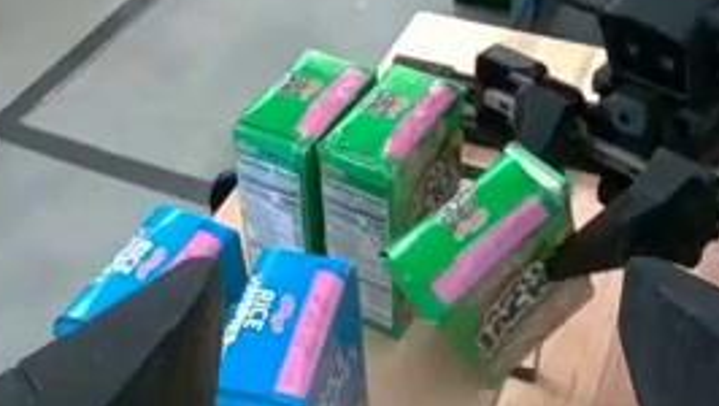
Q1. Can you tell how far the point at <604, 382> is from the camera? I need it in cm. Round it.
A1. About 62 centimetres.

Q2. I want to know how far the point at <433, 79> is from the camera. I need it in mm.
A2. About 424 millimetres.

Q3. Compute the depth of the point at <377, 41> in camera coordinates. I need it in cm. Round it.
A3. About 240 centimetres.

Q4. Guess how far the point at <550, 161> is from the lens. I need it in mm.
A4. About 431 millimetres.

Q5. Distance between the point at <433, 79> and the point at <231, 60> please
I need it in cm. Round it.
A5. About 201 centimetres.

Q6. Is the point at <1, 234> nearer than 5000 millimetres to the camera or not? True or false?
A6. True.

